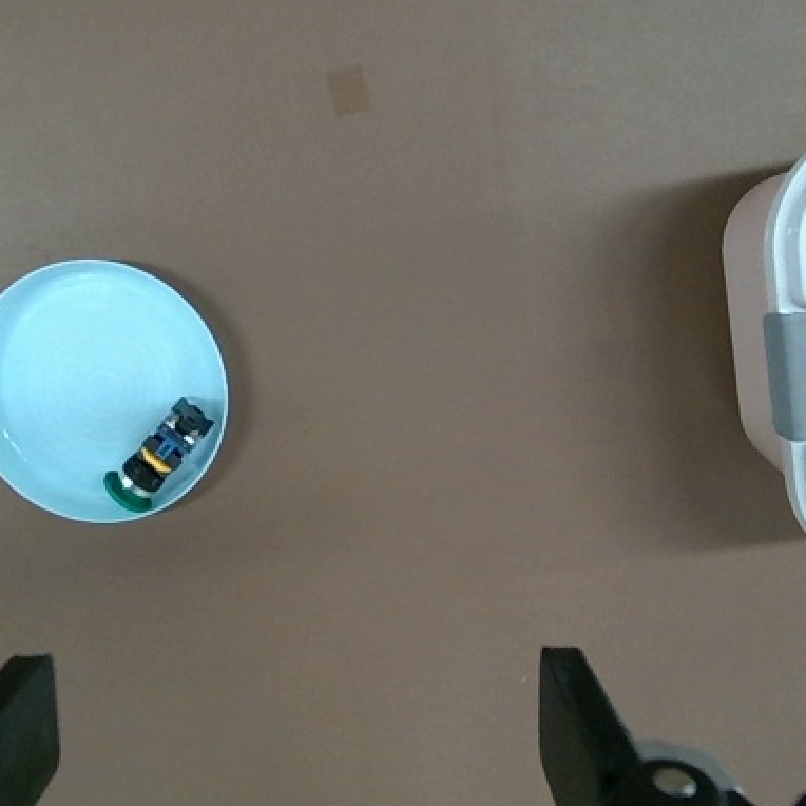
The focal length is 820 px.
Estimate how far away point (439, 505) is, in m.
0.578
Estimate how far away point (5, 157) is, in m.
0.558
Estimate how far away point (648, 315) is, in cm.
54.9
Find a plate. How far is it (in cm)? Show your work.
Position in the image: (83, 355)
Edges: (96, 260), (96, 522)
Size in the image = 522 - 260 = 262 px
Physical size: about 18.4 cm
Distance from the camera = focal length * physical size / size in the image = 820 * 18.4 / 262 = 57.6 cm
